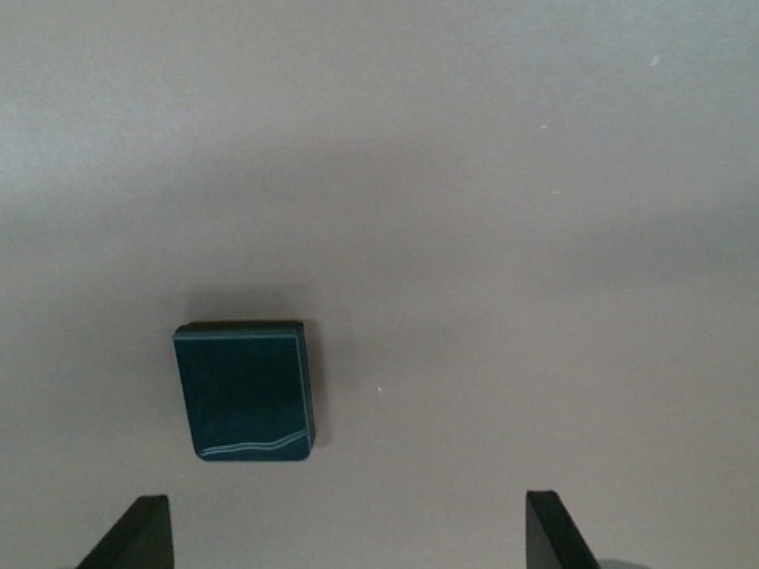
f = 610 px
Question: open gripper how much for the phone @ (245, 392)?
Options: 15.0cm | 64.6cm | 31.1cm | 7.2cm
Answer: 7.2cm

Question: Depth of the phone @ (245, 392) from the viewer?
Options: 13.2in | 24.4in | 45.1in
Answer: 13.2in

